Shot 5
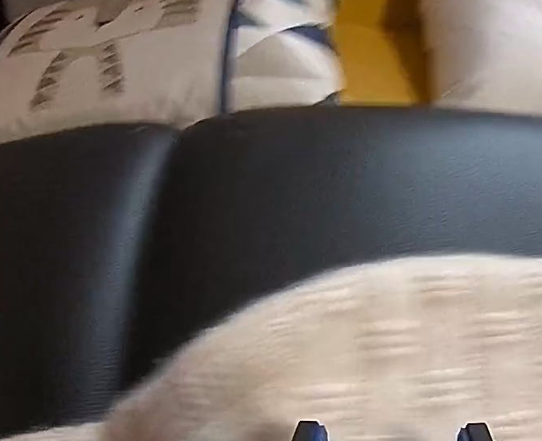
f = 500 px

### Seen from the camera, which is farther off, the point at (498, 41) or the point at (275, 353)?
the point at (498, 41)

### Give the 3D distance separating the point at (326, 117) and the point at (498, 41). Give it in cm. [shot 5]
34.8 centimetres

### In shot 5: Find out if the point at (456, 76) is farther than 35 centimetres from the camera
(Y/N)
Y

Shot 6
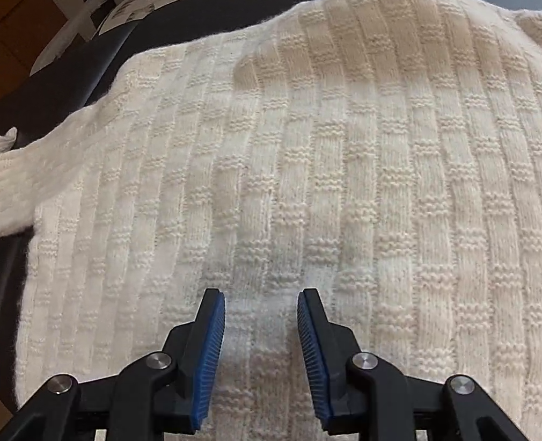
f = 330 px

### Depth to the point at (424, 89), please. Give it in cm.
17.6 centimetres

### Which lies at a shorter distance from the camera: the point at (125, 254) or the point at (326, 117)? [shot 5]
the point at (125, 254)

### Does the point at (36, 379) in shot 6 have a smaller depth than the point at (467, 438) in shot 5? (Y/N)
N

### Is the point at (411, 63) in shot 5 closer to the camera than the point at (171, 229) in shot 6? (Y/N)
N

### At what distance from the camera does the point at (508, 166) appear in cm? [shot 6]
13.6 centimetres

